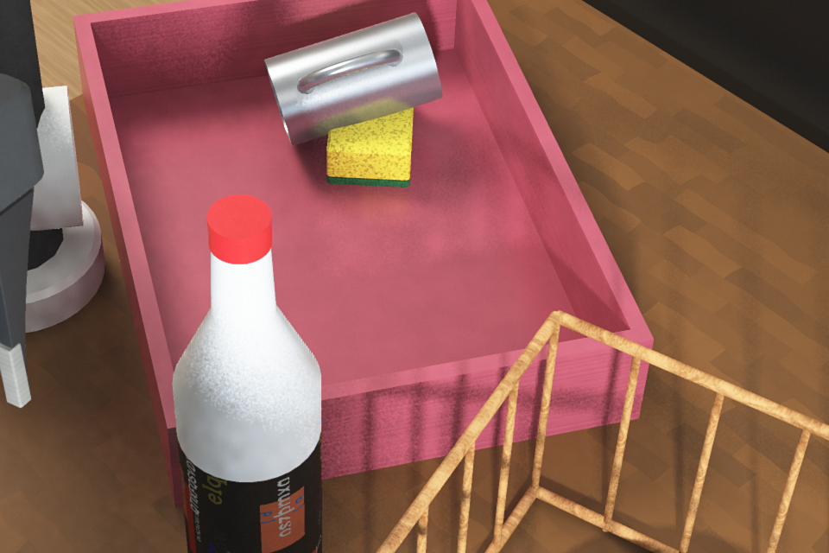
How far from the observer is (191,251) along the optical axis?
1.25 m

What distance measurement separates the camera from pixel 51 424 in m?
1.14

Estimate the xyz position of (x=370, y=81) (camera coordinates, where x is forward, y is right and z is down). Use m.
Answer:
(1.272, -0.031, -0.137)

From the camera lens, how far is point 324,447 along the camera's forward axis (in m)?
1.09

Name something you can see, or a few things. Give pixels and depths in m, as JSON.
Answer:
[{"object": "mug", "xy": [354, 78], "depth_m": 1.270}]

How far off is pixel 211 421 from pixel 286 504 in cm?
7.6

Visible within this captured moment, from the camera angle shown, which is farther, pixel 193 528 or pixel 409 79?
pixel 409 79

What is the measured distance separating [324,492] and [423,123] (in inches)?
13.84

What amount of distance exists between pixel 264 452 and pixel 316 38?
536 millimetres

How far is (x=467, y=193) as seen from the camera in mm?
1298

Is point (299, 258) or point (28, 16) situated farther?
point (299, 258)

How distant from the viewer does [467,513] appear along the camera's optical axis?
0.98m

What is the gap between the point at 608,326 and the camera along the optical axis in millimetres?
1152

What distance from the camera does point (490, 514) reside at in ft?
3.61

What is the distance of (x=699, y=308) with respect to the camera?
122.9 cm

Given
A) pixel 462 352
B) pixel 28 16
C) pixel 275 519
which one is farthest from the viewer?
pixel 462 352

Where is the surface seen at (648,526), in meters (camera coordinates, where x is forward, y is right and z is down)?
(1.098, 0.142, 0.152)

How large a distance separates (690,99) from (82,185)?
464 mm
